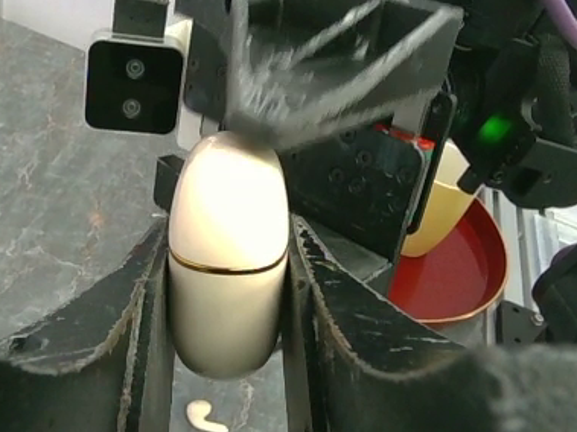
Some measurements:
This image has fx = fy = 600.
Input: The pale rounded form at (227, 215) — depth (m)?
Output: about 0.110 m
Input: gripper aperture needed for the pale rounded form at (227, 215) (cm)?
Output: about 2.2 cm
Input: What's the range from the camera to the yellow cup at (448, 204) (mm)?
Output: about 554 mm
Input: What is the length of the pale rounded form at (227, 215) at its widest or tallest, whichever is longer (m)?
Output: about 0.049 m
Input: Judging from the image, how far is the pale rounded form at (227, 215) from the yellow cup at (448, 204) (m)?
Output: about 0.486 m
